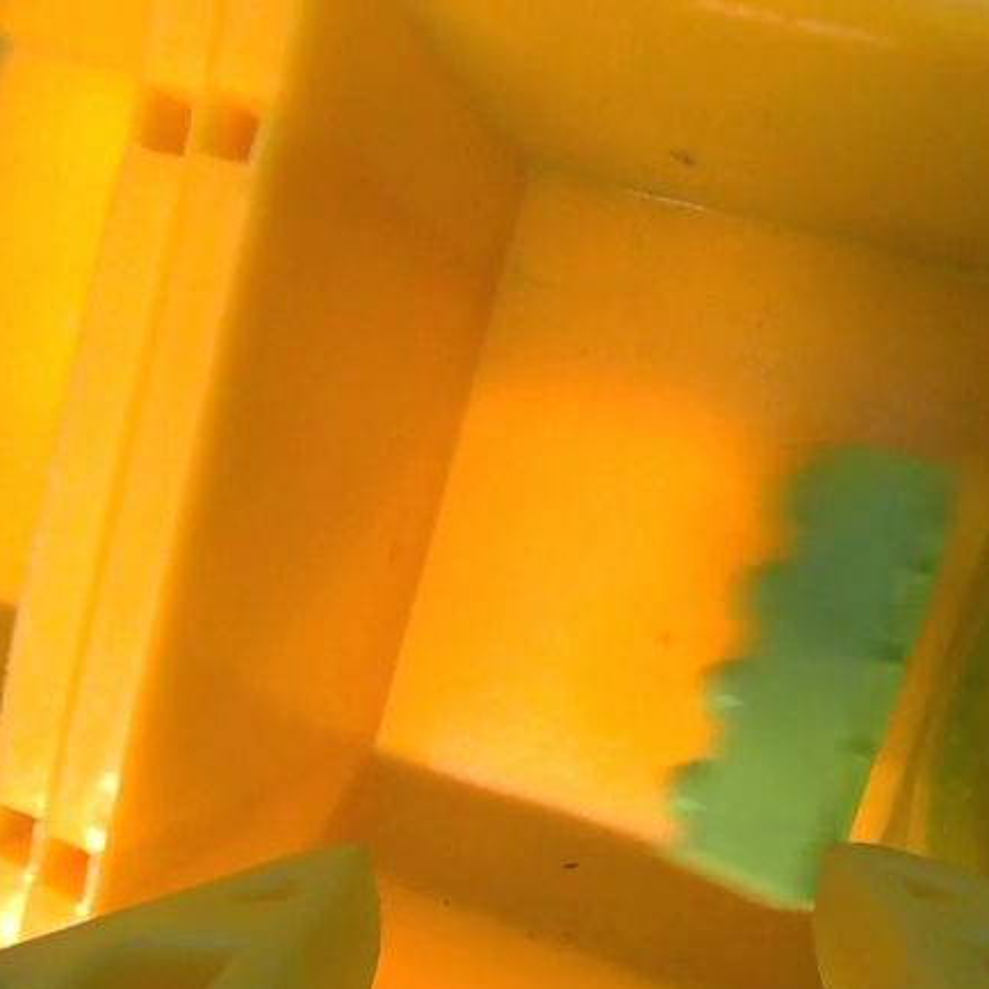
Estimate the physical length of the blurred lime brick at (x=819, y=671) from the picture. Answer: 8.1 cm
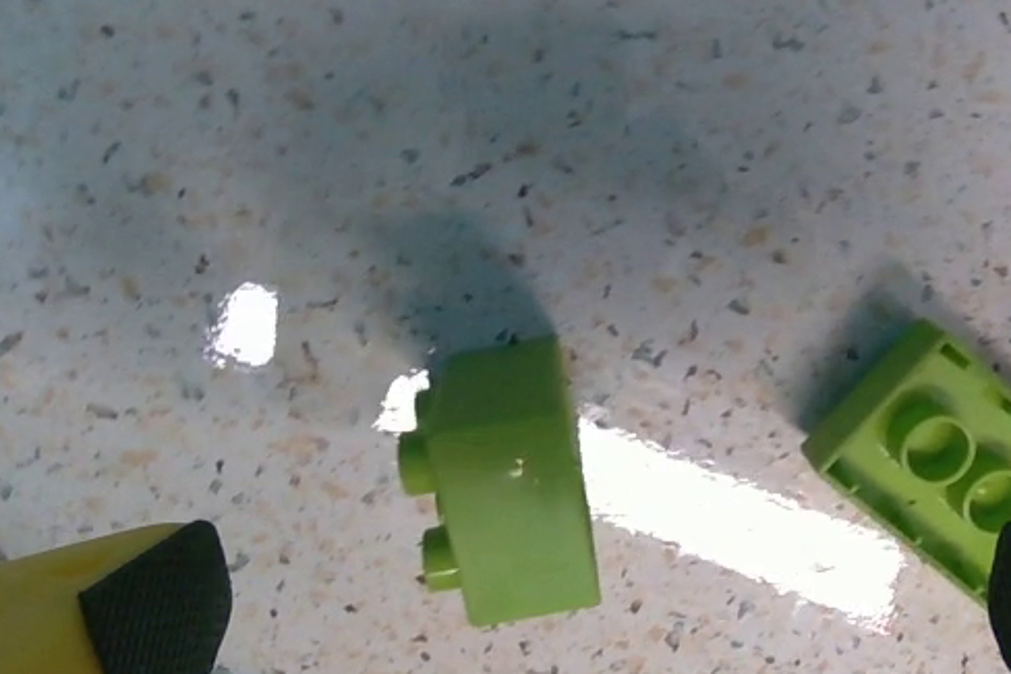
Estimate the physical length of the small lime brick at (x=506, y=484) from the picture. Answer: 4.2 cm
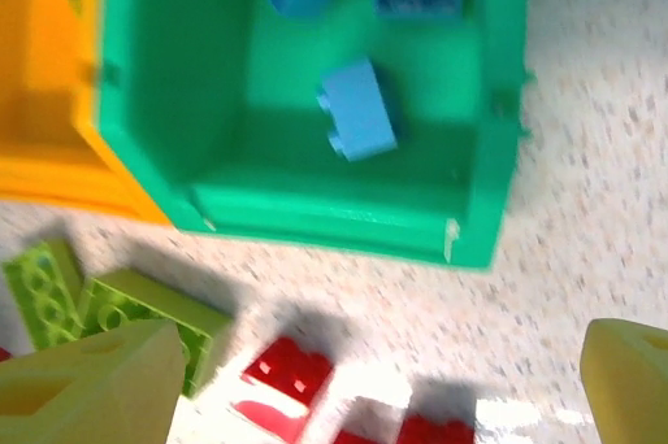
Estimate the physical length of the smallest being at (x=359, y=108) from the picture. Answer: 3.3 cm
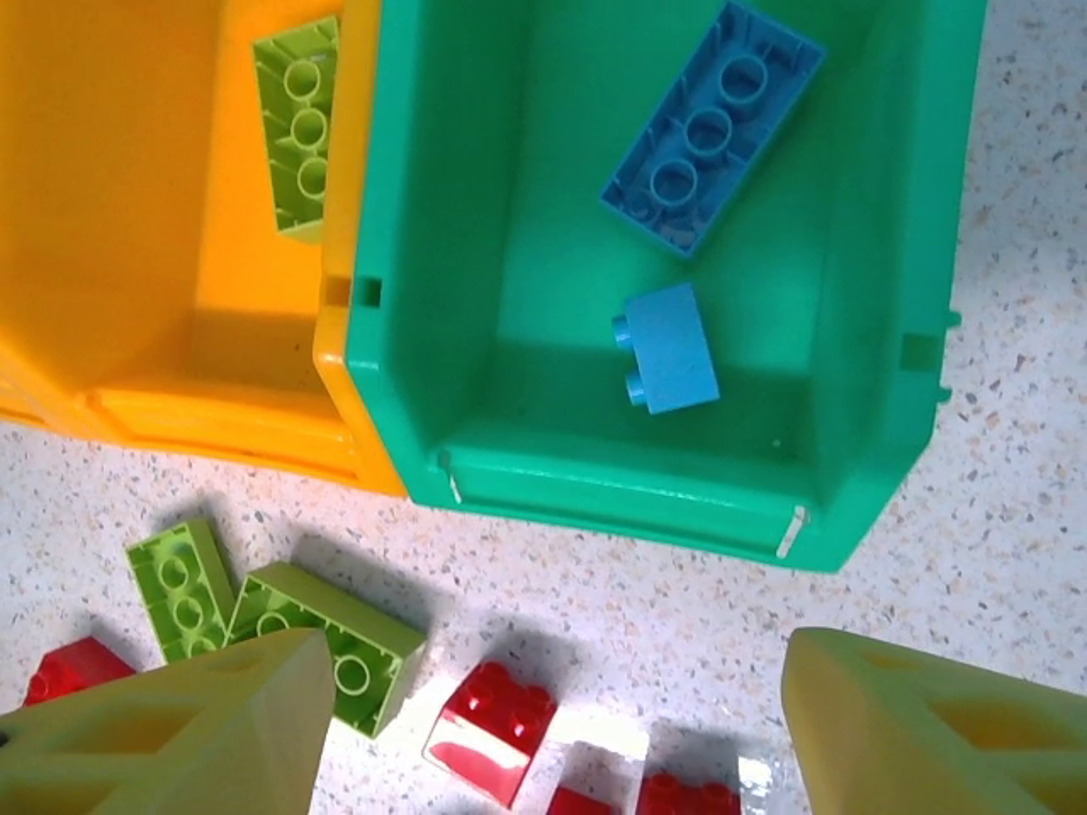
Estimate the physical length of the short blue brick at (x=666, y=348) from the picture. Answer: 3.2 cm
